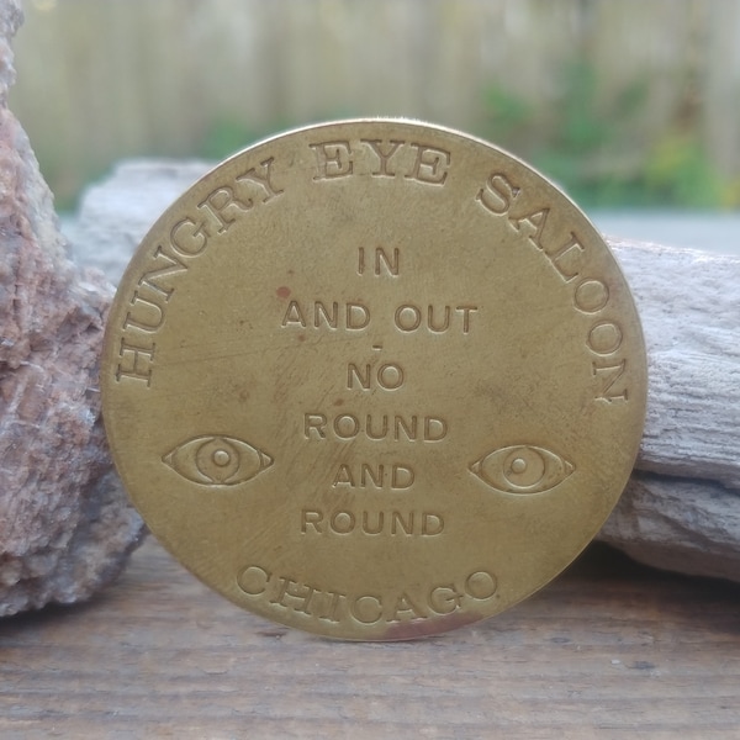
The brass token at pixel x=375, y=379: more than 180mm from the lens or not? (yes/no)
No.
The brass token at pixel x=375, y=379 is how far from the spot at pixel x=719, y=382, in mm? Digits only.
24
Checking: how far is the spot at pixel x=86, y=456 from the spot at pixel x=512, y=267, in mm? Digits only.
33
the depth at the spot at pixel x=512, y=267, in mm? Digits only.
94
